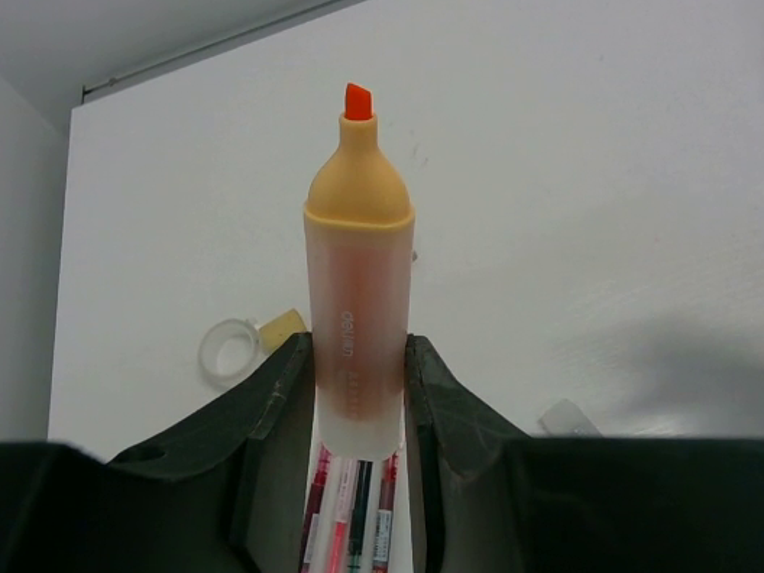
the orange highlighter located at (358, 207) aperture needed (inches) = 0.9
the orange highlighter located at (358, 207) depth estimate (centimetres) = 11.0
